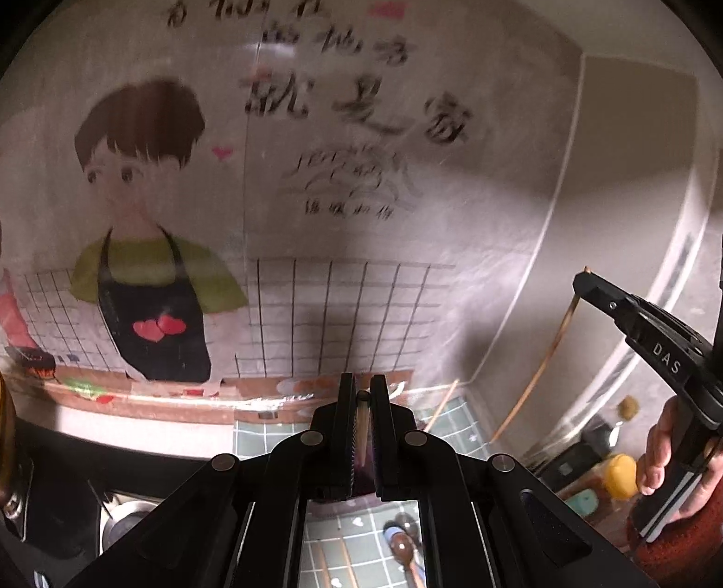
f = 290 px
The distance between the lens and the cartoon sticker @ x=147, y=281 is 270 mm.
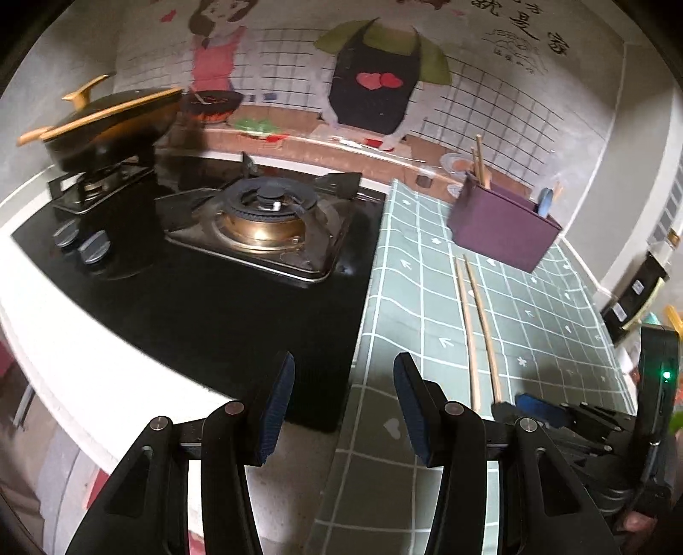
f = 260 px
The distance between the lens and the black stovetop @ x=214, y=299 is 211 mm.
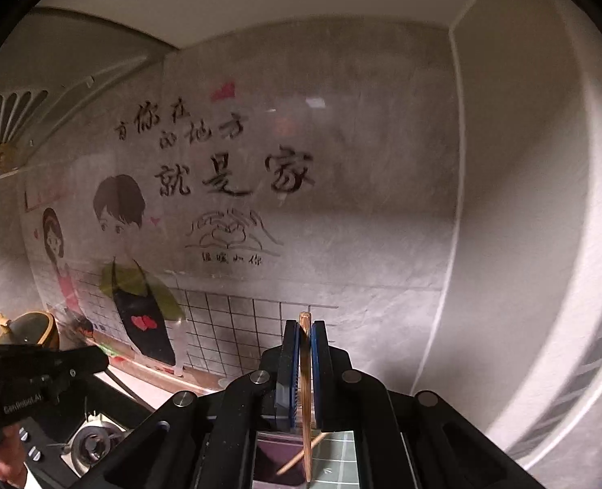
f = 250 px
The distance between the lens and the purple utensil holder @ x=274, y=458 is 315 mm.
